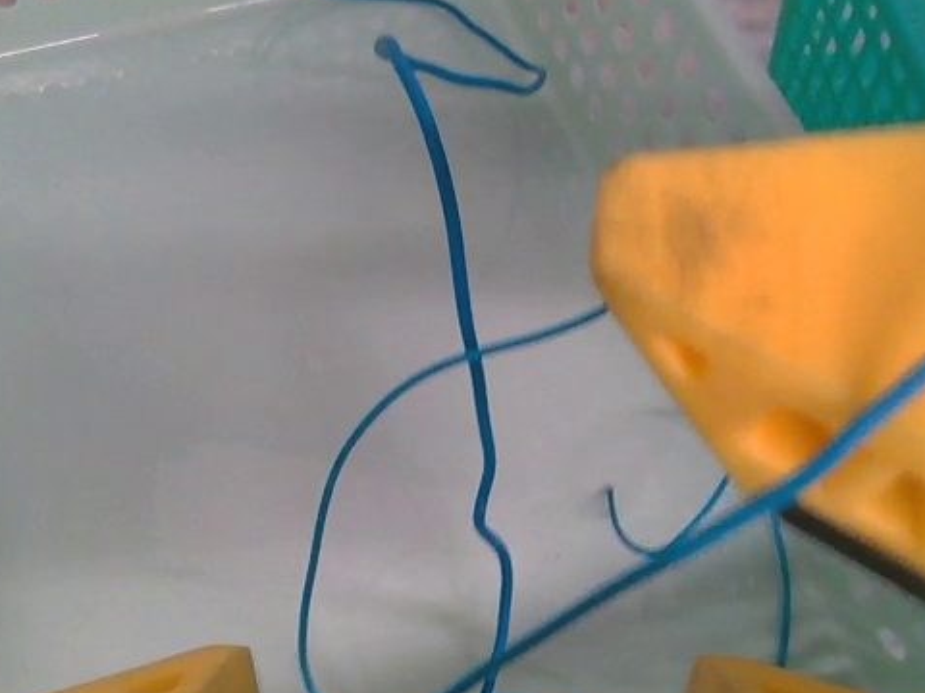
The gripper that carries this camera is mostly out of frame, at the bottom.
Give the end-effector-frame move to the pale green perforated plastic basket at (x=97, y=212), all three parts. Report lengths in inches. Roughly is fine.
5 inches left, 1 inch up, 7 inches forward
